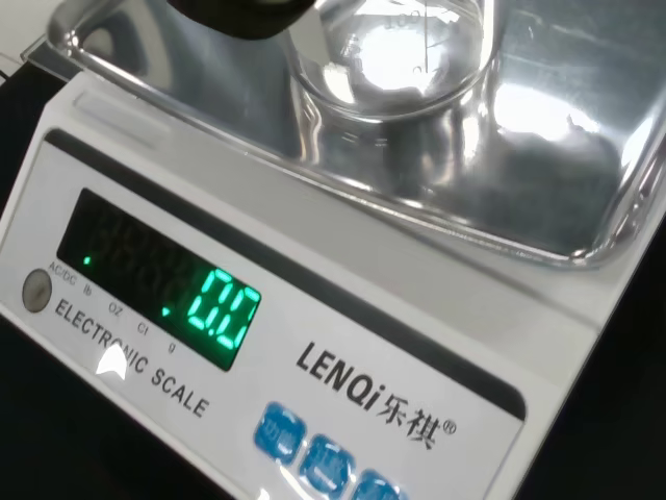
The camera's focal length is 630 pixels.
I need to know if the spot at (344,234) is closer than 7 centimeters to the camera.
no
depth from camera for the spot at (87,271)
20.5 centimeters
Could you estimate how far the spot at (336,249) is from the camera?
17.6 centimeters
